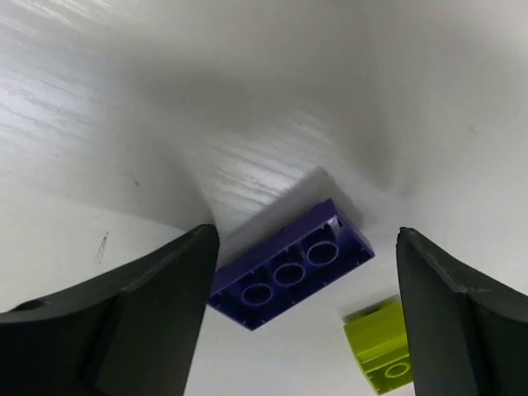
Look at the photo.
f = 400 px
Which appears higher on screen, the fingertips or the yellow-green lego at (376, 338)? the fingertips
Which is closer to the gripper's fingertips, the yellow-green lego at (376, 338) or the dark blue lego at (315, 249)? the dark blue lego
